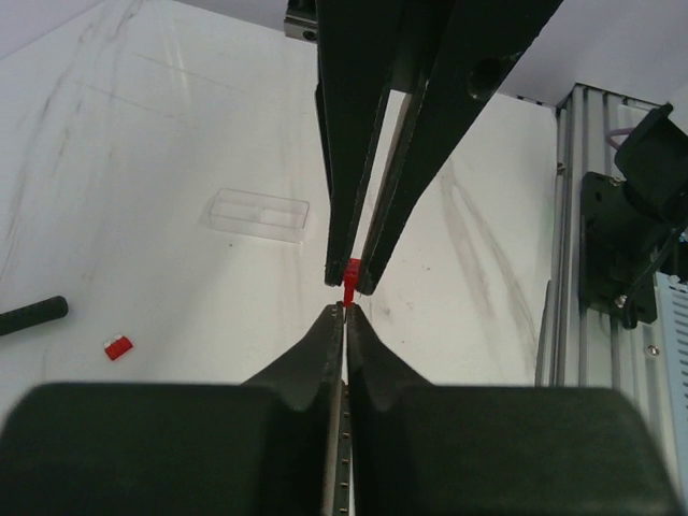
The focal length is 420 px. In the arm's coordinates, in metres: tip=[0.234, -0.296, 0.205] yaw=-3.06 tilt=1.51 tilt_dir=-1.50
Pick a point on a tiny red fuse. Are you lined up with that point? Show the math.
Tiny red fuse: at (352, 268)
Where the gripper would land if it went straight down: (304, 442)
Gap right in the picture: about 0.008 m
Gap up in the picture: about 0.007 m
Picture right, in the arm's axes = (cos(yaw), sin(yaw)) = (cos(-3.06), sin(-3.06)) = (-0.997, -0.082)
Picture up, in the arm's axes = (-sin(yaw), cos(yaw)) = (0.082, -0.997)
Move = gap right * picture right + gap up * picture up = 0.008 * (-0.997, -0.082) + 0.007 * (0.082, -0.997) = (-0.007, -0.008) m
Goal = tip + move = (0.234, -0.296) + (-0.007, -0.008) = (0.227, -0.304) m
Length of the move = sqrt((-0.007)^2 + (-0.008)^2) = 0.011 m
Lined up (within 0.02 m)? 0.011 < 0.02, so yes
